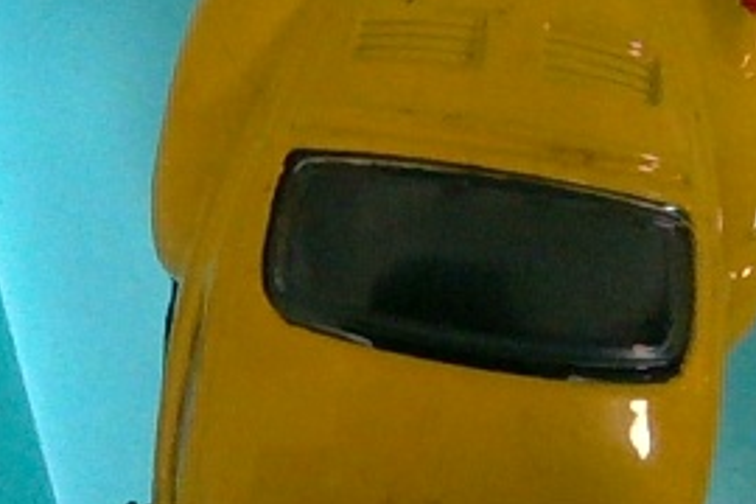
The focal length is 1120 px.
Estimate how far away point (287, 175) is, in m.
0.070
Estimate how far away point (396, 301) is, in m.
0.069
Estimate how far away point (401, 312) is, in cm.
6.8
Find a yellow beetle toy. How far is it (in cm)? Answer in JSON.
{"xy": [460, 351], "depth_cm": 6.8}
